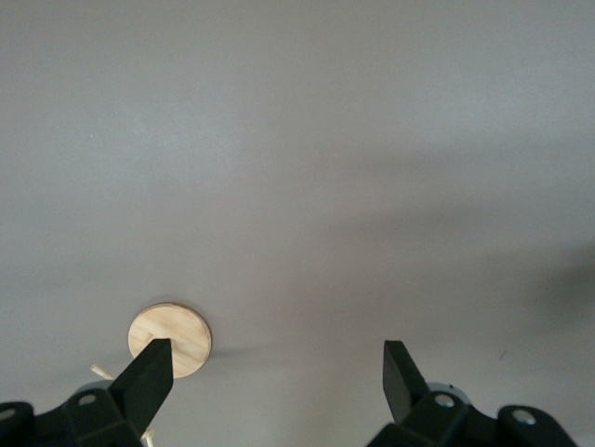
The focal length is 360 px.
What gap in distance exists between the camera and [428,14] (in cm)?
49.0

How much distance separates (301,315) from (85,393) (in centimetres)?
48.8

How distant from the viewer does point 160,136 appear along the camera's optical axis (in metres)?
0.519

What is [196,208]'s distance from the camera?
1.779ft

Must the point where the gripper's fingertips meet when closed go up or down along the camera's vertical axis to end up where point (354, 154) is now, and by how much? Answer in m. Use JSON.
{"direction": "up", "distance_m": 0.170}

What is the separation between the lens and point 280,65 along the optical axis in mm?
501

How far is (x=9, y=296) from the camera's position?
0.569 meters

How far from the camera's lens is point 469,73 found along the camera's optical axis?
50.7 centimetres

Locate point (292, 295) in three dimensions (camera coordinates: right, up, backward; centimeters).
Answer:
(-1.3, -10.8, -57.4)

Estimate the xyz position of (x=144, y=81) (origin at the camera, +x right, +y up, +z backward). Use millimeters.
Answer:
(-219, 205, -503)

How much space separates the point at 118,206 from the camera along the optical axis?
540 millimetres

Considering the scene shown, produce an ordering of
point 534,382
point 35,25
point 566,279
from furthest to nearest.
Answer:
point 534,382
point 566,279
point 35,25

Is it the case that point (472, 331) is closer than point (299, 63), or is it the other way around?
point (299, 63)

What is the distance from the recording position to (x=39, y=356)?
59.4 centimetres

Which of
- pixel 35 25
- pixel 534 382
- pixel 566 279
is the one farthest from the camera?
pixel 534 382

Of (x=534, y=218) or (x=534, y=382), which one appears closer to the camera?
(x=534, y=218)

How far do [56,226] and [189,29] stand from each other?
0.353m

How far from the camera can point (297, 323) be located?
58.5cm

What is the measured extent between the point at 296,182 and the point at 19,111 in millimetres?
408

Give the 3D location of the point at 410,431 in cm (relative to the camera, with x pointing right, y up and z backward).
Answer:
(2.7, -4.9, -8.6)

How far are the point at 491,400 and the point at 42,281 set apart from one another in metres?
0.774

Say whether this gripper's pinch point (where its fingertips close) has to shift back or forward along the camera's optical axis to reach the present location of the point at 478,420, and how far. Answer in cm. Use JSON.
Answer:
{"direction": "back", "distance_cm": 6.1}

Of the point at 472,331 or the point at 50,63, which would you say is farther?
the point at 472,331

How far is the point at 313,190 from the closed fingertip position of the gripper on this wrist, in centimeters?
39.3

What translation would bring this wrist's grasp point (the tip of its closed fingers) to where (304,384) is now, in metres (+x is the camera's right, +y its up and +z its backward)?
(0.017, -0.204, -0.446)

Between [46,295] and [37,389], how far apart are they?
176 millimetres

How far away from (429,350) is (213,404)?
38.0 centimetres
